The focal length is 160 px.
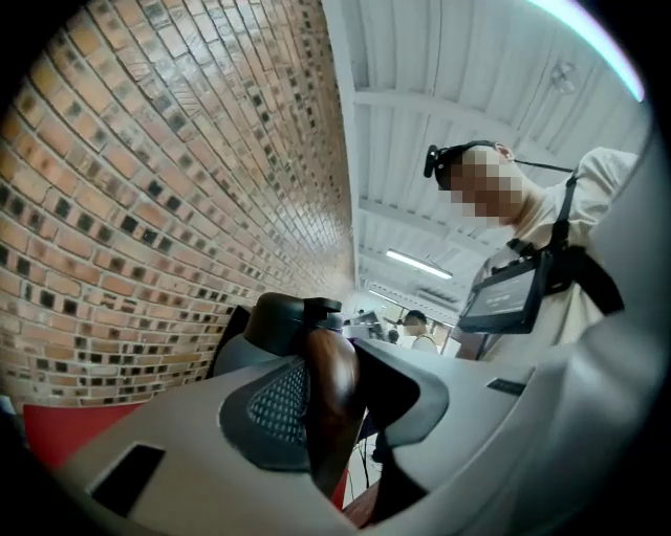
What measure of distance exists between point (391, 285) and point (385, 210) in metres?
3.658

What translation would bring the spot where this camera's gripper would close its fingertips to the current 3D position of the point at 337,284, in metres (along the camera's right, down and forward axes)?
(0.126, 0.365, 2.867)

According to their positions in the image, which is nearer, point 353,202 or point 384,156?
point 384,156

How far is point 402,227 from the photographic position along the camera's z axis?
102.40 inches

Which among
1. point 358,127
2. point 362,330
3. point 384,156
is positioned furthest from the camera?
point 384,156

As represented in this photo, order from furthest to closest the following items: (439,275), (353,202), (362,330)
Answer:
(439,275) → (353,202) → (362,330)

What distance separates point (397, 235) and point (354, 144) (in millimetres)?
1980

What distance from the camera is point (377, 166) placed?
174.8 cm

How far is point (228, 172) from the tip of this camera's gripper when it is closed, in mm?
669

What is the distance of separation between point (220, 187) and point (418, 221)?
2.405 metres

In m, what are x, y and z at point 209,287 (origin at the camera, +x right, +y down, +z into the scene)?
(-0.535, 0.112, 0.597)

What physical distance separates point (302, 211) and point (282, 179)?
1.022 ft

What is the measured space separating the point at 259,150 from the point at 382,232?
2872 millimetres

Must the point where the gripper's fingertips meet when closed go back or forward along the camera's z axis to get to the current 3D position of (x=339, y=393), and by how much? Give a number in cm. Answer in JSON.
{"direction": "back", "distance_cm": 3.7}

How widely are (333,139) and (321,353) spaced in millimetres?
1310

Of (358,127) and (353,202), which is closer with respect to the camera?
(358,127)

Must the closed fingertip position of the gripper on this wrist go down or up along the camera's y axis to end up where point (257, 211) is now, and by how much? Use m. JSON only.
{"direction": "up", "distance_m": 0.296}

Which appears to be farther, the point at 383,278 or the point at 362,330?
the point at 383,278

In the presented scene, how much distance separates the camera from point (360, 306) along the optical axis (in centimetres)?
589.9

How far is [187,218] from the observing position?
417mm

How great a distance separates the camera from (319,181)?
42.06 inches

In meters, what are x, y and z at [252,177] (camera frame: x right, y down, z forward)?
(-0.334, -0.365, 0.591)

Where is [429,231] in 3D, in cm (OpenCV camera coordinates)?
(145.0, -44.6, 206.6)

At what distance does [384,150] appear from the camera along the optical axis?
148.8 cm

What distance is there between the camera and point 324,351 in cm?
8.6

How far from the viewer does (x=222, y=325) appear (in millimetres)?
735

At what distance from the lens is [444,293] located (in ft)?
13.234
